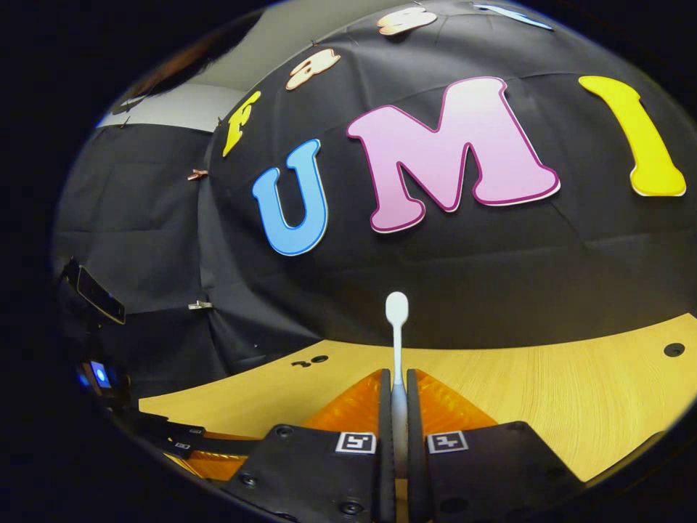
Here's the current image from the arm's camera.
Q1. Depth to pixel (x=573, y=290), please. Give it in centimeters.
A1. It's roughly 24.2 centimeters from the lens.

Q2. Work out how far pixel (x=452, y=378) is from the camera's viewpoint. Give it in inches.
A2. Around 13.4 inches.

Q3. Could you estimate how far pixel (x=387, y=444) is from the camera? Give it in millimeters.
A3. The depth is 58 millimeters.

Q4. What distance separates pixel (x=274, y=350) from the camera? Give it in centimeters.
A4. I'd say 93.2 centimeters.

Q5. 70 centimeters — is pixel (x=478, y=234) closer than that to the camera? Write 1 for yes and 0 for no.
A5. 1

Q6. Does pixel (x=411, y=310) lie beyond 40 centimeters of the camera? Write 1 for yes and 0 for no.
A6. 1

